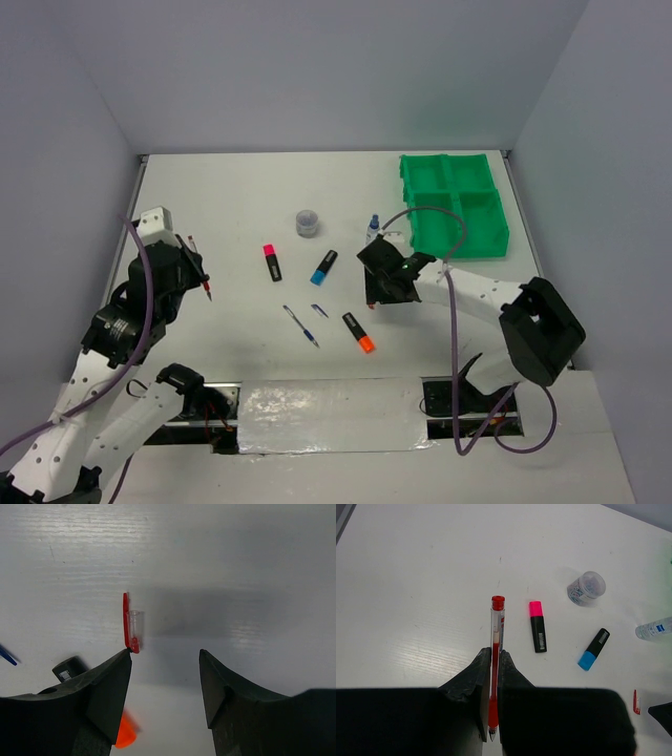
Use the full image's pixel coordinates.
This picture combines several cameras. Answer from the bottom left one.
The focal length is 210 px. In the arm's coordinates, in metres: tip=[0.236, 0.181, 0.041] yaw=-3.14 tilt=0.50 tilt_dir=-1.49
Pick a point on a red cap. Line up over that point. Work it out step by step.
Red cap: pixel (126, 620)
Where the gripper would land: (167, 639)
Offset right in the image ≈ -0.033 m
Offset up in the image ≈ 0.017 m
Image right, in the arm's axes = (cos(yaw), sin(yaw)) = (cos(-3.14), sin(-3.14)) = (-1.000, -0.002)
Image up, in the arm's axes = (-sin(yaw), cos(yaw)) = (0.002, -1.000)
Move = offset right × image right + offset up × image up = -0.033 × (-1.000, -0.002) + 0.017 × (0.002, -1.000) = (0.033, -0.017) m
Goal = tip + move = (0.236, 0.181) + (0.033, -0.017) = (0.269, 0.164) m
Length of the move = √(0.033² + (-0.017)²) = 0.037 m
Lined up to begin with (within 0.02 m)? 0.037 ≥ 0.02, so no
